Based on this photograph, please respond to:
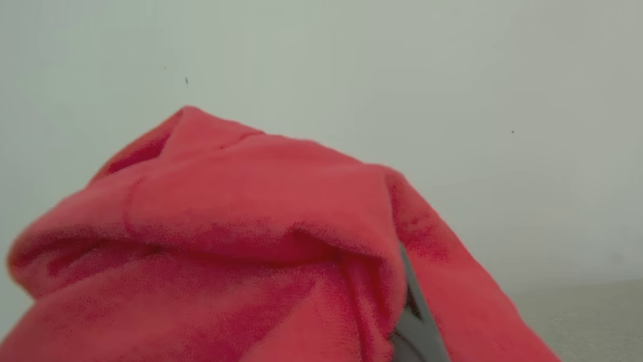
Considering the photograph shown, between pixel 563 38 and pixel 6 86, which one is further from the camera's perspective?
pixel 563 38

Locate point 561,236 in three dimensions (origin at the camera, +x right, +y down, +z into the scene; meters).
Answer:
(0.478, 0.108, 0.856)

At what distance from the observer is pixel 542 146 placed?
800mm

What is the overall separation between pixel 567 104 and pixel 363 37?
396 millimetres

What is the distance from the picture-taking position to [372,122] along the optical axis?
73.0cm

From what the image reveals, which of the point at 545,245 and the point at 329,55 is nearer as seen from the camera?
the point at 329,55

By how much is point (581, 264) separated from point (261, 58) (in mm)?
742

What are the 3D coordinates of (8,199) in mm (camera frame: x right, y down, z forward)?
(-416, 26, 647)

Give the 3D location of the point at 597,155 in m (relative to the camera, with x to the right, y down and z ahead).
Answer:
(0.526, -0.051, 0.825)

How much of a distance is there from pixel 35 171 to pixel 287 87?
1.164 feet

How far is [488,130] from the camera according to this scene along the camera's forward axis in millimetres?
772

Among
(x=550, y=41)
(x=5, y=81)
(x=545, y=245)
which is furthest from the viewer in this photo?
(x=545, y=245)

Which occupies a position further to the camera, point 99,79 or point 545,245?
point 545,245

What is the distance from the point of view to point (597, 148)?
2.696ft

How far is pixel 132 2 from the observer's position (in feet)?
2.049

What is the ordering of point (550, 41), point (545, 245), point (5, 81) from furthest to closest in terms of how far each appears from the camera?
point (545, 245) > point (550, 41) > point (5, 81)

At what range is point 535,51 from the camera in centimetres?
75.2

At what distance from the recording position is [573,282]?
88.9cm

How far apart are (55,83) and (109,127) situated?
3.19 inches

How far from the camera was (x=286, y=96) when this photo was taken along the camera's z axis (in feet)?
2.274

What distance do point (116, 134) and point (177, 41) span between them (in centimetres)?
15.0

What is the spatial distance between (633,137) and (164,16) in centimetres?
84.0

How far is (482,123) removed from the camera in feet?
2.514
